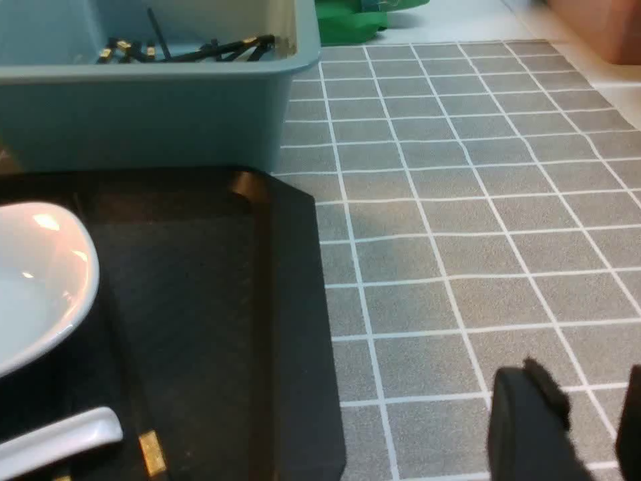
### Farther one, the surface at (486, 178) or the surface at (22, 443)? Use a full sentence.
Of the two, the surface at (486, 178) and the surface at (22, 443), the farther is the surface at (486, 178).

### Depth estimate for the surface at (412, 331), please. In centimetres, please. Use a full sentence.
From where the picture was taken, the surface at (412, 331) is about 29.5 cm away.

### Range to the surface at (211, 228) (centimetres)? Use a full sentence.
Measured from the camera, the surface at (211, 228) is 36.7 cm away.

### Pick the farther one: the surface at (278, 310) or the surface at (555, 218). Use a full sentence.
Of the surface at (278, 310) and the surface at (555, 218), the more distant from the viewpoint is the surface at (555, 218).

